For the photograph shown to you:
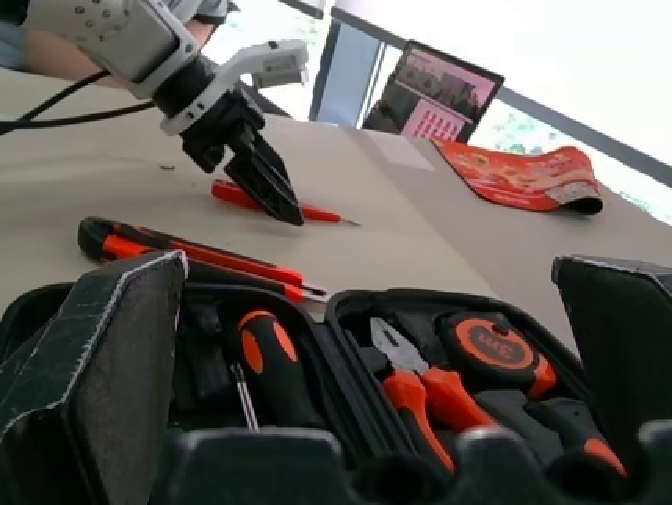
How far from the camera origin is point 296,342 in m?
0.308

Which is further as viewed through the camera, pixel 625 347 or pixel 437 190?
pixel 437 190

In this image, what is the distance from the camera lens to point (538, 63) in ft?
3.777

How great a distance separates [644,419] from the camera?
7.7 centimetres

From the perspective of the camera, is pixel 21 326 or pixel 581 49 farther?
pixel 581 49

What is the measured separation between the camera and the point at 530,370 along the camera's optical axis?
0.333 m

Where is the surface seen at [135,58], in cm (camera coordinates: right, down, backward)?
(-13.2, -12.8, -40.9)

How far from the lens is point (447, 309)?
374mm

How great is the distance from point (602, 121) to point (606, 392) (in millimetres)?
1066

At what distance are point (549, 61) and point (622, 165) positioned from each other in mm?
247

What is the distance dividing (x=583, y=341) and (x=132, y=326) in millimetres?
66

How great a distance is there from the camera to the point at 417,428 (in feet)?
0.868

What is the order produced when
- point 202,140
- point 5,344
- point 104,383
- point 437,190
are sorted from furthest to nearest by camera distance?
1. point 437,190
2. point 202,140
3. point 5,344
4. point 104,383

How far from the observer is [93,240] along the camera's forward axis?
357 millimetres

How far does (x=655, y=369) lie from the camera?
75 millimetres

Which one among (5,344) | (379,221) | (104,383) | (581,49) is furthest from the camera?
(581,49)

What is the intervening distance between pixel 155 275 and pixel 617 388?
66mm

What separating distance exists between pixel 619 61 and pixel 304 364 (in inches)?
37.30

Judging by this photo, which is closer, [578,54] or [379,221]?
[379,221]

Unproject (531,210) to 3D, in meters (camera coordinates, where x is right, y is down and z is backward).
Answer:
(0.214, -0.046, -0.681)

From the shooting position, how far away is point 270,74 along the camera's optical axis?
449 millimetres

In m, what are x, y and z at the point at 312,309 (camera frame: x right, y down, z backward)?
(-0.014, 0.034, -0.380)

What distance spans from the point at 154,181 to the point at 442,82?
2.519 ft
